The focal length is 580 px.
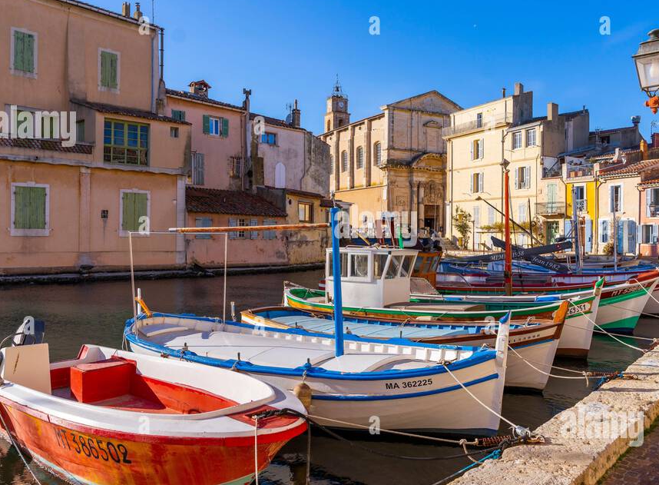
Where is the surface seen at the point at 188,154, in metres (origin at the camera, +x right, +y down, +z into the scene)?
(-8.42, -5.25, 35.79)

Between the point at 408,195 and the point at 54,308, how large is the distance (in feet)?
133

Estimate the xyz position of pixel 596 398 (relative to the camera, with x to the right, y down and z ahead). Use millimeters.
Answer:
(3328, 1944, 6877)

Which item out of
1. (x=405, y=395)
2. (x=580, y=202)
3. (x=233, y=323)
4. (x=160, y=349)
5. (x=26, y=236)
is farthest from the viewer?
(x=580, y=202)

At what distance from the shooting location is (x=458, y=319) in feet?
43.2

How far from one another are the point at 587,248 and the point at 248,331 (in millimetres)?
37854

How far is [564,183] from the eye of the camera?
43.3 m

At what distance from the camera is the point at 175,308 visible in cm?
2223

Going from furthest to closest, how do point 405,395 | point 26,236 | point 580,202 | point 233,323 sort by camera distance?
1. point 580,202
2. point 26,236
3. point 233,323
4. point 405,395

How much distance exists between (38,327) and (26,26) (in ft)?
93.2

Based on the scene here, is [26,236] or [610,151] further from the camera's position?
[610,151]

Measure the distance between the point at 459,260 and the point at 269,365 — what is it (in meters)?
20.4

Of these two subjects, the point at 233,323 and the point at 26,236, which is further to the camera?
the point at 26,236

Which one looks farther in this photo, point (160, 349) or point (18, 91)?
point (18, 91)

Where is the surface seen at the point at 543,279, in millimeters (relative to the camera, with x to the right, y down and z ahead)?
(7997, 1379, 20899)

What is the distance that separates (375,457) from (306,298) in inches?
335

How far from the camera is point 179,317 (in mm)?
12286

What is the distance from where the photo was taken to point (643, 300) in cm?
1640

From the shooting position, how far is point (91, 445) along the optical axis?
635 cm

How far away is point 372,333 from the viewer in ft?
39.0

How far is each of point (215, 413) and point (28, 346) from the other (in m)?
3.73

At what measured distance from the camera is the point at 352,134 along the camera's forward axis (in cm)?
6266

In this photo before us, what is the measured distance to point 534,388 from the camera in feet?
35.8
